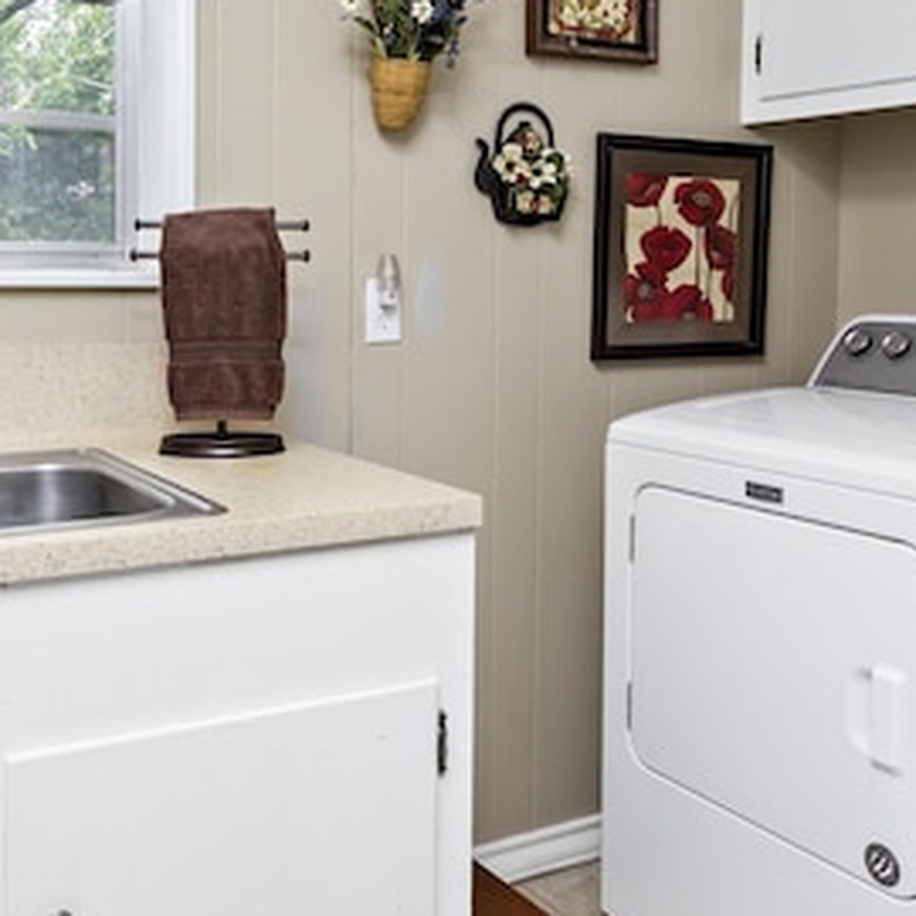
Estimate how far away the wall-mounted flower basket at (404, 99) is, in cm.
218.0
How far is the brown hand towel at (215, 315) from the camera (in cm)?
180.4
